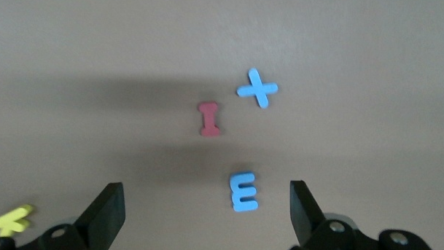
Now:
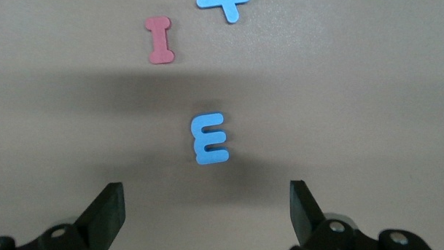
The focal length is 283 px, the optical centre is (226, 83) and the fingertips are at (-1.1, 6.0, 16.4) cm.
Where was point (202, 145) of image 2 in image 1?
[238, 197]
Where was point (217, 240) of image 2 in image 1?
out of view
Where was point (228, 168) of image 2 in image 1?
[257, 214]
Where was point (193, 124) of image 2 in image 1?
[232, 181]
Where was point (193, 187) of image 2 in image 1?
[229, 228]
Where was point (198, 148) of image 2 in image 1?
[235, 199]
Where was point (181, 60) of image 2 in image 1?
[224, 133]
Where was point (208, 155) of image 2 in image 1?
[242, 205]
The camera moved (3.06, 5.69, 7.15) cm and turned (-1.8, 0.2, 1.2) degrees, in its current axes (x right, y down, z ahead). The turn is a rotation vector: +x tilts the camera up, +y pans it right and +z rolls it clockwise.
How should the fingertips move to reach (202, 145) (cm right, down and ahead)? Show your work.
Same point in image 1: (238, 197)
Lens distortion: small
Without the rotation = (238, 197) rotated by (1.8, -0.2, -1.2) degrees = (239, 187)
Parallax in y = 187 − 145 = 42 px
Pixels from centre = 187 − 83 = 104 px
Depth = (focal length × move down − pixels from centre × move ahead) ÷ parallax = (283 × 5.69 − 104 × 7.15) ÷ 42 = (1610.27 − 743.6) ÷ 42 = 866.67 ÷ 42 = 20.6 cm
Right of the camera = (x − centre x) × depth ÷ focal length = (202 − 226) × 20.6 ÷ 283 = -1.7 cm
Down from the camera = (y − centre y) × depth ÷ focal length = (145 − 83) × 20.6 ÷ 283 = 4.5 cm
Offset = (right, down, depth) − fingertips = (-1.7, 4.5, 20.6) − (-1.1, 6.0, 16.4) = (-0.6, -1.5, 4.2) cm
Is that point where the fingertips would close? no
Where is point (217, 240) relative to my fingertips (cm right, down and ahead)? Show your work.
Same point in image 1: out of view, so can't triangulate
Depth by eye ≈ 21.8 cm
Right of the camera = (x − centre x) × depth ÷ focal length = (217 − 226) × 21.8 ÷ 283 = -0.7 cm
Down from the camera = (y − centre y) × depth ÷ focal length = (240 − 83) × 21.8 ÷ 283 = 12.1 cm
Offset = (right, down, depth) − fingertips = (-0.7, 12.1, 21.8) − (-1.1, 6.0, 16.4) = (0.4, 6.1, 5.4) cm
Is that point where the fingertips would close? no
